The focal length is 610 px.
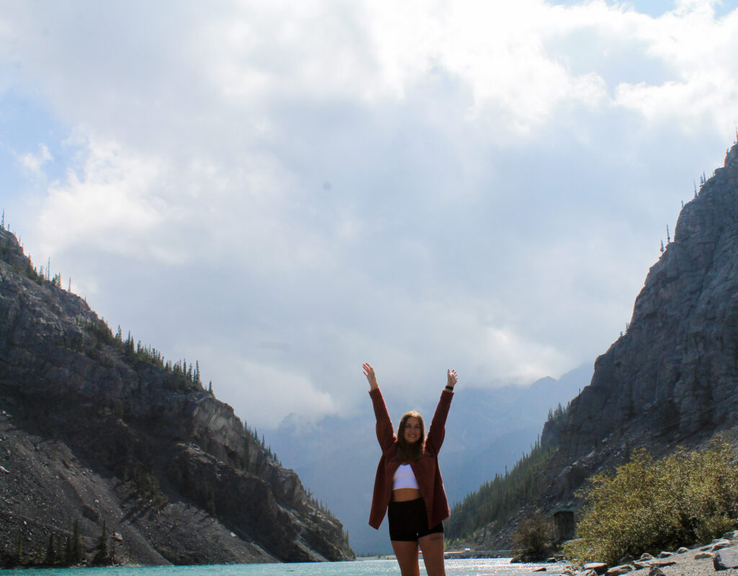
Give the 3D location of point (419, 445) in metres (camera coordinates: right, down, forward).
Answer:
(0.70, 2.18, 8.48)

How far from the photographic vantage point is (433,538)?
8.05 m

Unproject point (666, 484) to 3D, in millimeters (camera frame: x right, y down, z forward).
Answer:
(12916, 8517, 26516)

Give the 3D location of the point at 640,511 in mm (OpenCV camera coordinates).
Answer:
(11616, 9564, 26125)

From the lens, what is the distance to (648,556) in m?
23.2

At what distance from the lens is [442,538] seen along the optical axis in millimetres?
8164

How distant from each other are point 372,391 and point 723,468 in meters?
25.8

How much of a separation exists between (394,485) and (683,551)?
747 inches

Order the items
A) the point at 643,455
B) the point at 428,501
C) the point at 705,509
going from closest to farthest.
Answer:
the point at 428,501
the point at 705,509
the point at 643,455

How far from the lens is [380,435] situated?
8.66m

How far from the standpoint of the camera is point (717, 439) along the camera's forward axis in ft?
117

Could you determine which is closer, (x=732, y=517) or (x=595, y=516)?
(x=732, y=517)

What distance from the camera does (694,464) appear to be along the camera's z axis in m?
30.8

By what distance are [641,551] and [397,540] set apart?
22.7 meters

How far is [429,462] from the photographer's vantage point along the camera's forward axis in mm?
8320

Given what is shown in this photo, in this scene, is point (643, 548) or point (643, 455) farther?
point (643, 455)

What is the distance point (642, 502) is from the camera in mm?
27312

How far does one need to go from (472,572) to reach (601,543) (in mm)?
44498

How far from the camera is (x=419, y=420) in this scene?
28.4 ft

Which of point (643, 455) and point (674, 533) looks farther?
point (643, 455)

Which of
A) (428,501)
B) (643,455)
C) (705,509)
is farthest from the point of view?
(643,455)

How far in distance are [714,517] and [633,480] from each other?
638 cm

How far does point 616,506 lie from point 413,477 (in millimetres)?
24785
